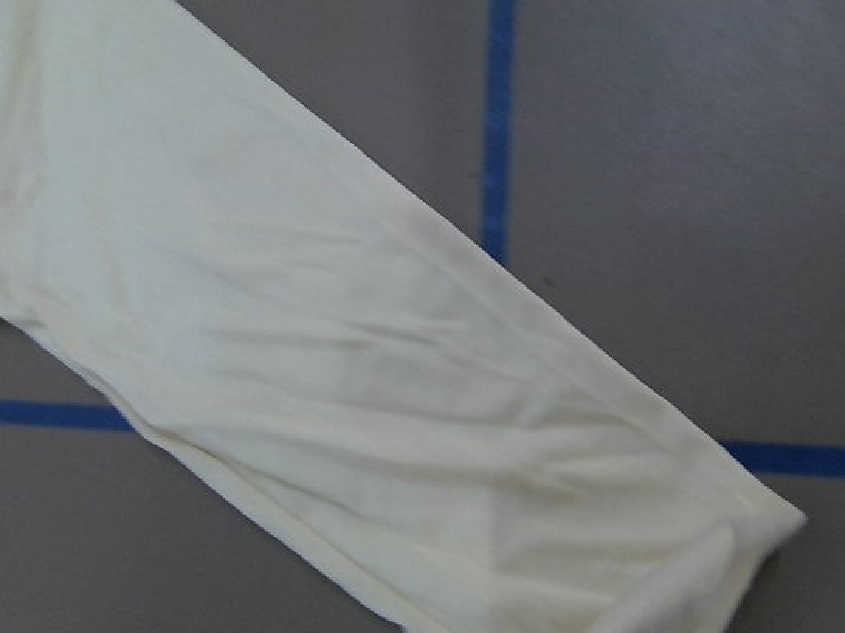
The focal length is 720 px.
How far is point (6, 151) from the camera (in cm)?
29.7
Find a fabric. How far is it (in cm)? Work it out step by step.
Position in the image: (289, 325)
Edges: (219, 492), (438, 214)
Apparent size = √((438 - 219)² + (492 - 214)²) = 354 px
Actual size ≈ 13.5 cm
Distance = focal length × actual size / apparent size = 720 × 13.5 / 354 = 27.5 cm
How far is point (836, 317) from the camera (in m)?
0.23
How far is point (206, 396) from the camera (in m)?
0.28
